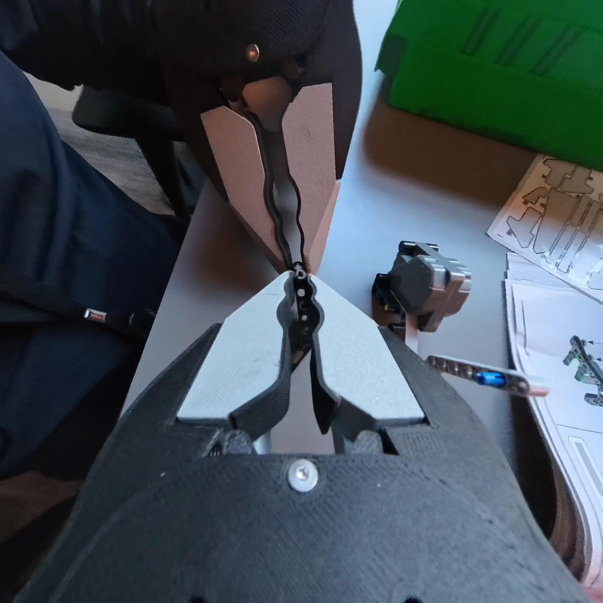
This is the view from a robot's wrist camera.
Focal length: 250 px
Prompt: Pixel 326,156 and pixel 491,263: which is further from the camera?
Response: pixel 491,263

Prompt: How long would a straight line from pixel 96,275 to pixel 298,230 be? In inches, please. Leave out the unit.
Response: 6.8

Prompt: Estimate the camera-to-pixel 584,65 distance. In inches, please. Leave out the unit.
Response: 6.1

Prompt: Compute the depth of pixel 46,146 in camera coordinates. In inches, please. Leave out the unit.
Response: 7.6

